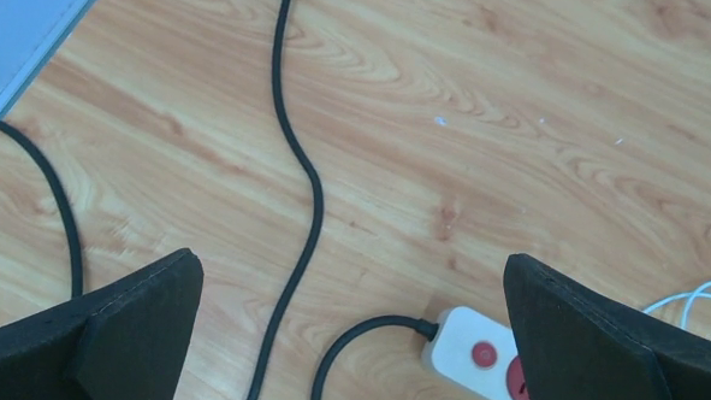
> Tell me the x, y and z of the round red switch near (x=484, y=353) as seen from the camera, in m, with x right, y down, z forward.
[0.080, 0.099, 0.327]
